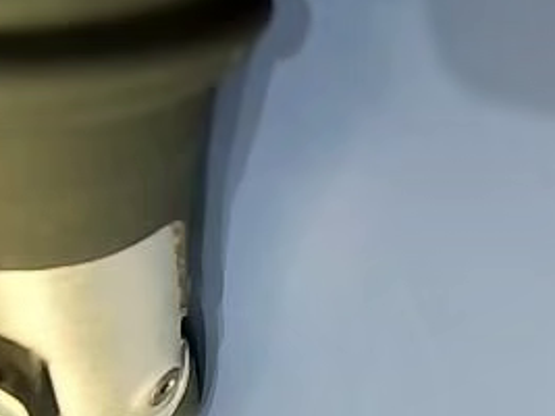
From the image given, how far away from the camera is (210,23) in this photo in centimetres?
8.1

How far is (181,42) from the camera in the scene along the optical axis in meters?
0.079

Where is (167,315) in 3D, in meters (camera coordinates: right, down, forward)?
(-0.019, 0.019, 0.125)

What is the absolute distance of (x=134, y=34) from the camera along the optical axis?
76mm

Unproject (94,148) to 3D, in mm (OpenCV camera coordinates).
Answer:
(-23, -8, 88)

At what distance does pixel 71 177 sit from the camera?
92 millimetres

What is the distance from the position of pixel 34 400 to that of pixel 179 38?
8.8cm

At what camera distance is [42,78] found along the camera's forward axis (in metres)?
0.077

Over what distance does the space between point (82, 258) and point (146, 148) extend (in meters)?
0.024

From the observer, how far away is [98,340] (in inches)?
4.91

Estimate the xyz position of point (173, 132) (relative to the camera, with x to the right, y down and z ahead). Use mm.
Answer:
(-14, -11, 92)

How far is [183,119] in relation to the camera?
3.61 inches

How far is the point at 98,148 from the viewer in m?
0.088

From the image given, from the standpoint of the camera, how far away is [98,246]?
0.103 metres
